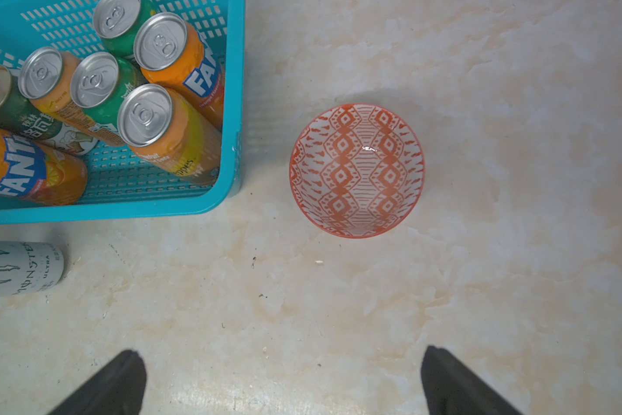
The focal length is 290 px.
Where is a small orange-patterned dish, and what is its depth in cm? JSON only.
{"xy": [358, 156], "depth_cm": 29.8}
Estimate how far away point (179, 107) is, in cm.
24.9
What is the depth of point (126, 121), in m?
0.25
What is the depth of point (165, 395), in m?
0.31
